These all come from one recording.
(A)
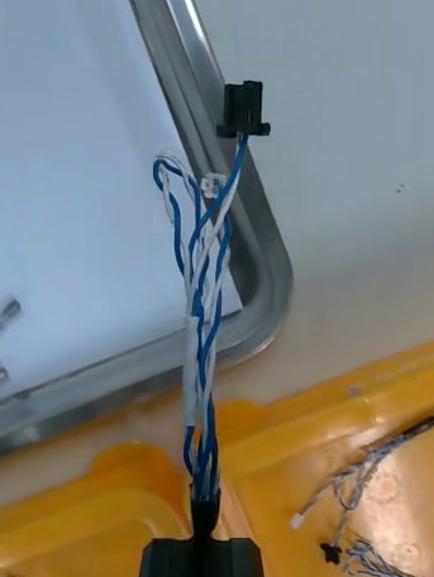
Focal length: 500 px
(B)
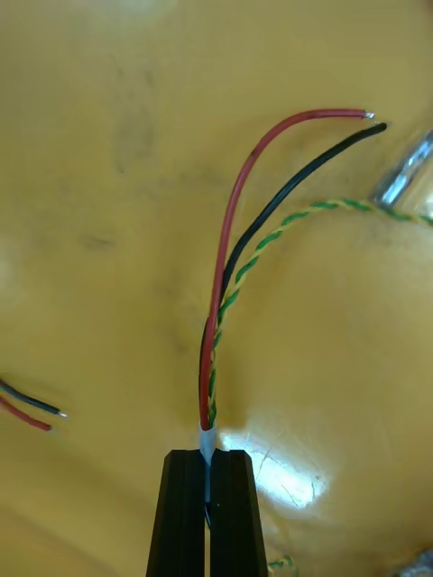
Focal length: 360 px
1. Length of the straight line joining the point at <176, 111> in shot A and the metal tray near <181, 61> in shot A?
Somewhere around 1.1 in.
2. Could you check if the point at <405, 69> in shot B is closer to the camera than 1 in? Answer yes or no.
No.
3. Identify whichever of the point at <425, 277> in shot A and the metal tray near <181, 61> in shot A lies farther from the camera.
The point at <425, 277> in shot A, I'd say.
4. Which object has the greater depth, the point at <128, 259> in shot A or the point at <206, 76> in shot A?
The point at <128, 259> in shot A.
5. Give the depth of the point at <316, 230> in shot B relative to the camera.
The point at <316, 230> in shot B sits about 3.6 in away.
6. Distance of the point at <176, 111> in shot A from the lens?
9.9 in or so.
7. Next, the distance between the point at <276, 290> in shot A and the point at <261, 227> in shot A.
Somewhere around 1.2 in.
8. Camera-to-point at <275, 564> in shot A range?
11.7 in, roughly.
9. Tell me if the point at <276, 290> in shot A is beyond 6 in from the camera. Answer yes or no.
Yes.
